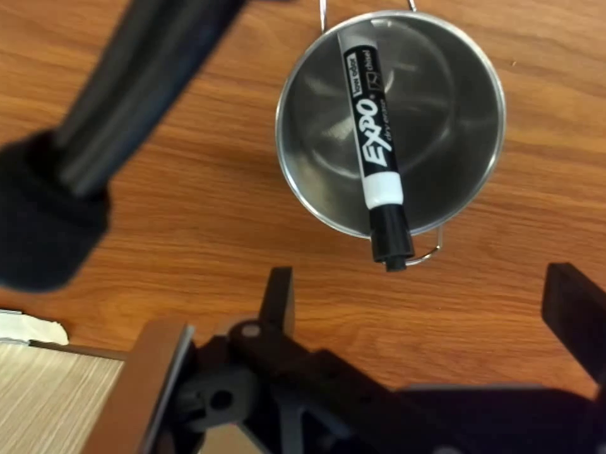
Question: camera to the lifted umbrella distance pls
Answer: Not visible.

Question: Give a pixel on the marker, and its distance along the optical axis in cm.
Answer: (375, 132), 20.2 cm

